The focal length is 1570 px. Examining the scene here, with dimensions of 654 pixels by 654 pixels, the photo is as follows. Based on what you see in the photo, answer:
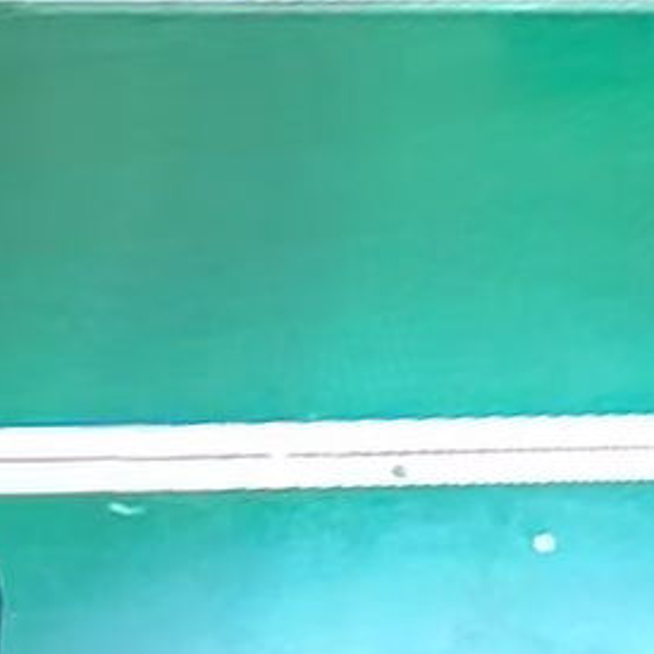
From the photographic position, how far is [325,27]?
44.27 inches

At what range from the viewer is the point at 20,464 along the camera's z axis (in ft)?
2.44

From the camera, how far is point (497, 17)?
3.794ft

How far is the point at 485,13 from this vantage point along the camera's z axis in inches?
45.59

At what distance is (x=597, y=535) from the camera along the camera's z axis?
2.402ft

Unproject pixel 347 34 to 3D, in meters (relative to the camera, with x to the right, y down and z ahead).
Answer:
(0.014, -0.206, 1.117)

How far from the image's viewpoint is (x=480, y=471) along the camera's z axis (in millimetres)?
757

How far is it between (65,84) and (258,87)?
0.14 m

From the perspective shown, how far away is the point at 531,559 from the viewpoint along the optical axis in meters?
0.71

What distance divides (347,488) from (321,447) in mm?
31

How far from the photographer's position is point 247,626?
26.52 inches

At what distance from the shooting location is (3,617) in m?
0.64

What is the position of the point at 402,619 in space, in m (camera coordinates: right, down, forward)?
(0.033, 0.127, 0.679)

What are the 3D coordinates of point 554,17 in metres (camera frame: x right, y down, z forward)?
(0.167, -0.226, 1.160)
